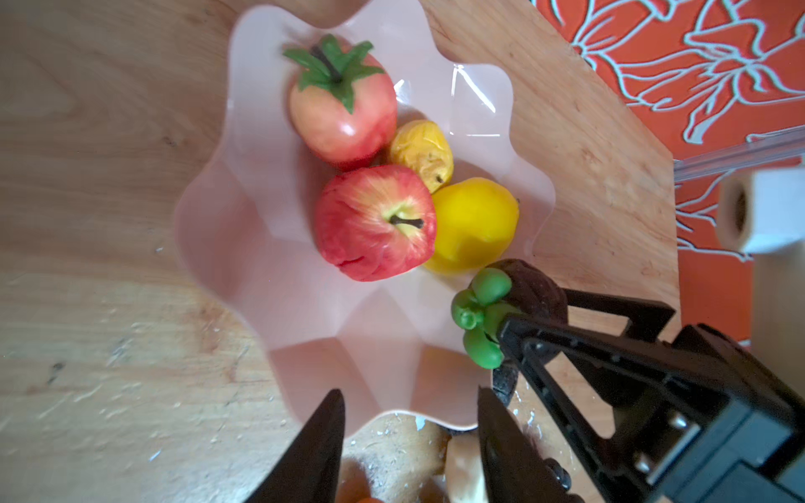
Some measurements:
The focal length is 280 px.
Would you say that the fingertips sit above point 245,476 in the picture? Yes.
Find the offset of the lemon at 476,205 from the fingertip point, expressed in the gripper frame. Looks like 48 mm right, 23 mm up and 121 mm forward.
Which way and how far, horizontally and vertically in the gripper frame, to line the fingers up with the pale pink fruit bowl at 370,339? In the gripper's frame, pointing the fingers straight at the pale pink fruit bowl at 370,339 calls for a shift of 24 mm left and 49 mm down.
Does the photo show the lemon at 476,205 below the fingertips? No.
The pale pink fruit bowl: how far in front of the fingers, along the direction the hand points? Still 76 mm.
